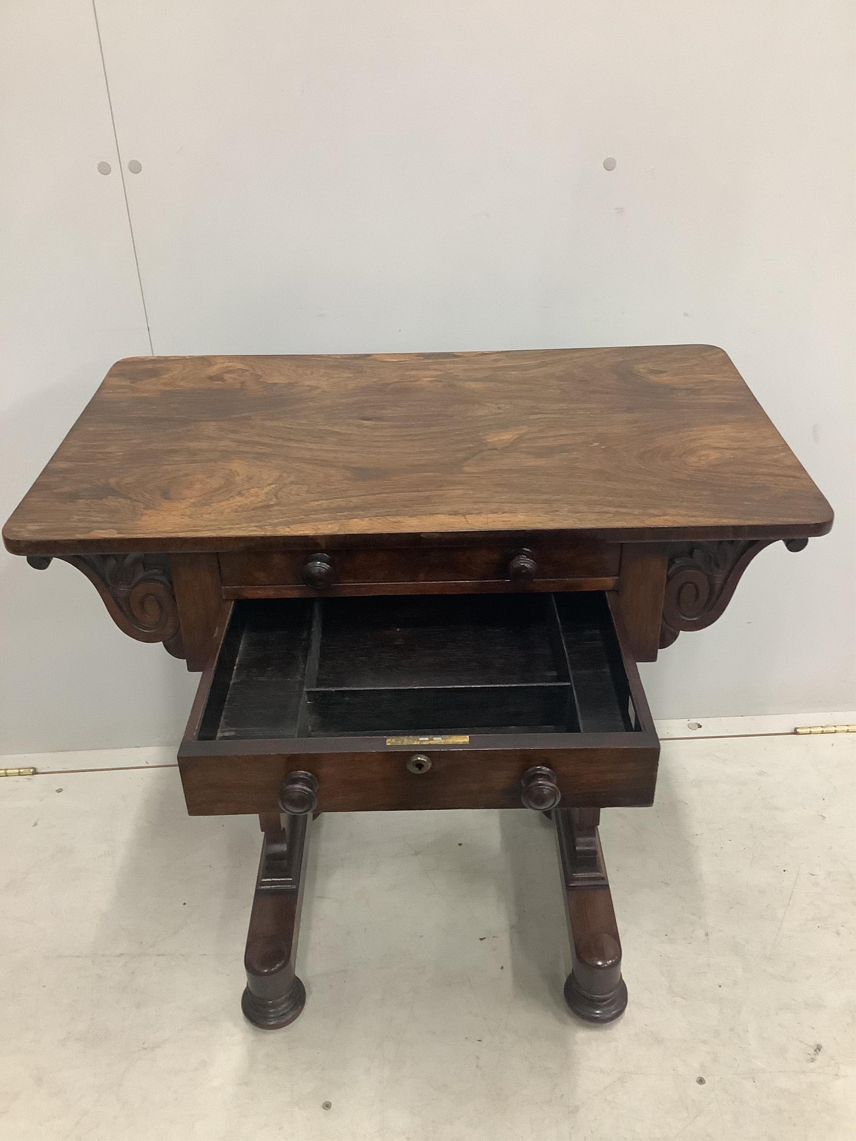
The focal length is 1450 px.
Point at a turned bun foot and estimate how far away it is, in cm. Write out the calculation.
Location: (596, 980)
Endpoints: (596, 1021), (597, 935)
Span in the image = √((597 − 596)² + (1021 − 935)²) = 86 px
True span ≈ 9.9 cm
Distance = focal length × true span / span in the image = 1450 × 9.9 / 86 = 166.9 cm
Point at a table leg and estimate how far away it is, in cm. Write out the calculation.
Location: (589, 918)
Endpoints: (575, 808), (603, 1020)
Span in the image = √((603 − 575)² + (1020 − 808)²) = 214 px
True span ≈ 24.8 cm
Distance = focal length × true span / span in the image = 1450 × 24.8 / 214 = 168.0 cm
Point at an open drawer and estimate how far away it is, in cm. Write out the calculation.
Location: (418, 705)
Endpoints: (192, 712), (644, 695)
Span in the image = √((644 − 192)² + (712 − 695)²) = 452 px
True span ≈ 49.4 cm
Distance = focal length × true span / span in the image = 1450 × 49.4 / 452 = 158.5 cm
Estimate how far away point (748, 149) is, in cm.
169.3
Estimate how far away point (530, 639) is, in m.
1.676
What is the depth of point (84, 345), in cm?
178.0
